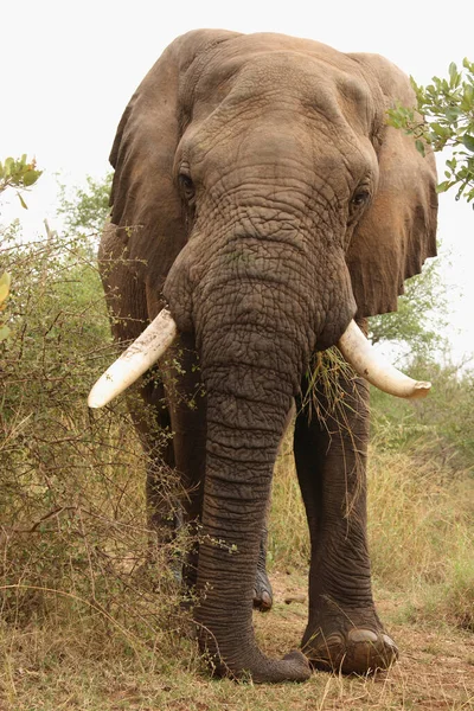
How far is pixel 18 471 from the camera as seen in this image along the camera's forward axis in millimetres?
10344

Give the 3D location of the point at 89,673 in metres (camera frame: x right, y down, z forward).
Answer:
(-0.52, 1.13, 9.05)

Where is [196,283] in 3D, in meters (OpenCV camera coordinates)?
(-0.16, -0.28, 9.84)

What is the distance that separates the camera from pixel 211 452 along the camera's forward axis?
32.0 feet

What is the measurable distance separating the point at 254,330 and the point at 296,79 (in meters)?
1.29

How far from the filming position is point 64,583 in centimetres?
1002

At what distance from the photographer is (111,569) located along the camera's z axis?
31.8ft

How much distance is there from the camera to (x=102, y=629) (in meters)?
9.72

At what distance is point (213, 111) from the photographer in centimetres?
1039

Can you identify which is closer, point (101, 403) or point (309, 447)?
point (101, 403)

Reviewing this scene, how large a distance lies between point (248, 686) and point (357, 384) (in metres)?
2.53

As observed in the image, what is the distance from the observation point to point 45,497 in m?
9.95

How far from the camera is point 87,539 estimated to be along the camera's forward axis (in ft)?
31.0

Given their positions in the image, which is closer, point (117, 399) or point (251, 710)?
point (251, 710)

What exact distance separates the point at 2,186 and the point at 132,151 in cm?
269

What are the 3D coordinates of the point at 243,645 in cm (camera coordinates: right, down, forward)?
(2, 111, 974)

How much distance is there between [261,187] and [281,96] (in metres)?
0.51

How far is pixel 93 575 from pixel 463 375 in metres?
24.0

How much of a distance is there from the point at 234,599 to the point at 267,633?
2655 millimetres

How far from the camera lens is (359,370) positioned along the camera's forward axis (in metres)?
10.3

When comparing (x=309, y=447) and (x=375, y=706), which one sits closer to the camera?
(x=375, y=706)
